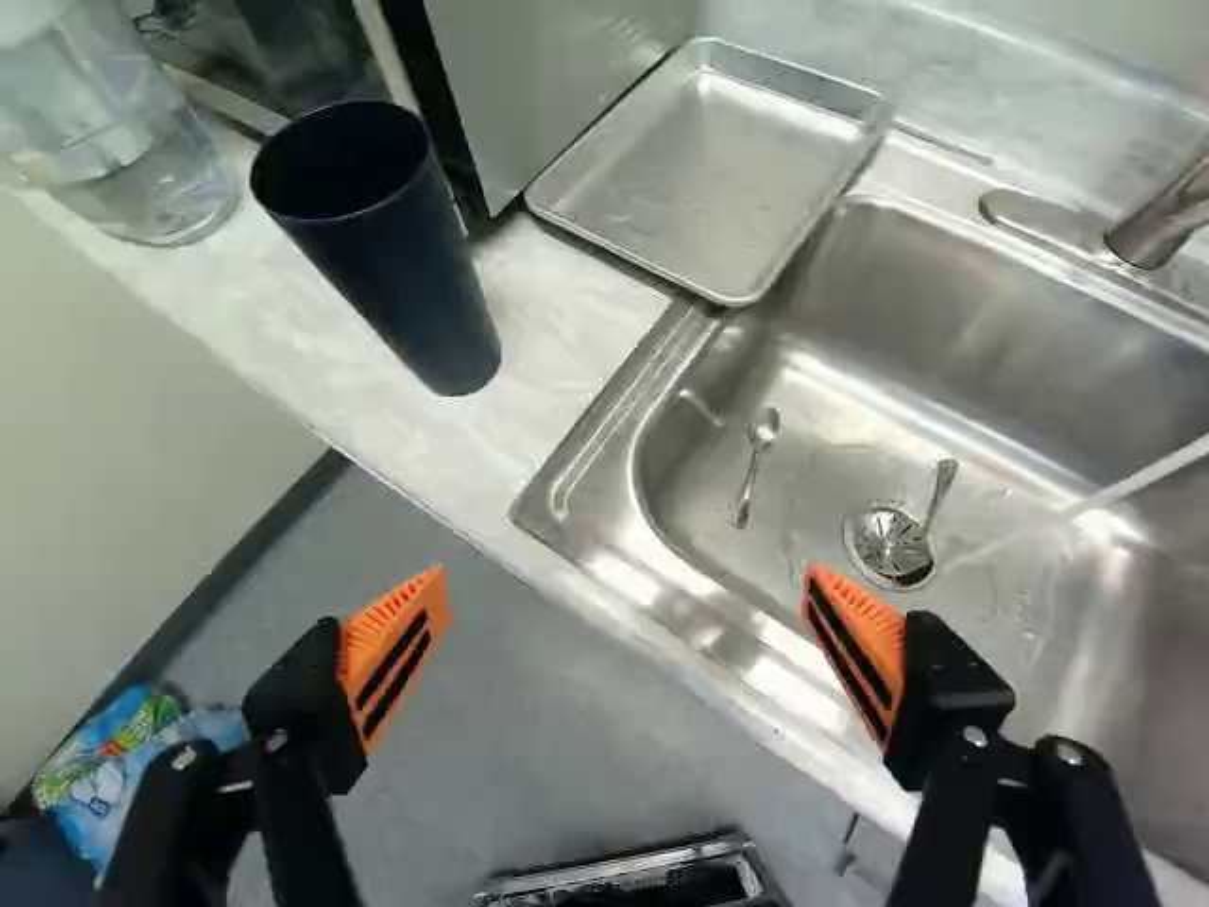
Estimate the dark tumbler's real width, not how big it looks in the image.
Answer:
8.0 cm.
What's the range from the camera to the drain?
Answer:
52.3 cm.
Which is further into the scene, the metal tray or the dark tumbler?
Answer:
The metal tray.
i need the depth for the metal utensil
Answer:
53.8 cm.
